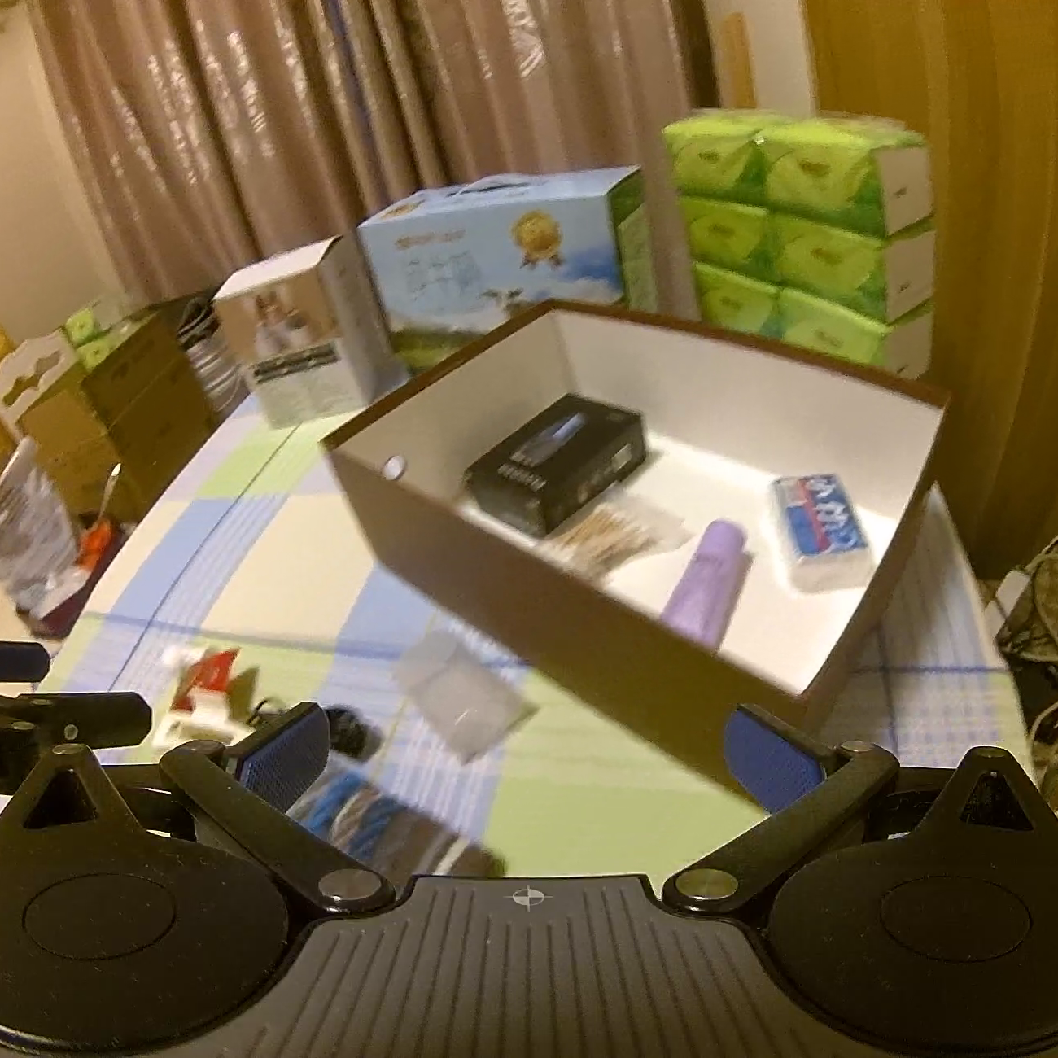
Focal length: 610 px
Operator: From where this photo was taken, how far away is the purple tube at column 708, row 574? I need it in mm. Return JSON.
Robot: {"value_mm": 367}
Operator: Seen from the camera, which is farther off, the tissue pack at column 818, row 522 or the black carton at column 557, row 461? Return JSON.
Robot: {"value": "black carton"}
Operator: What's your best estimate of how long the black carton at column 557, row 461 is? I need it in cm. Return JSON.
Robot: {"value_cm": 14.0}
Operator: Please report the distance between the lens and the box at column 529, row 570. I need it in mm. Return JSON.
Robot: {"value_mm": 285}
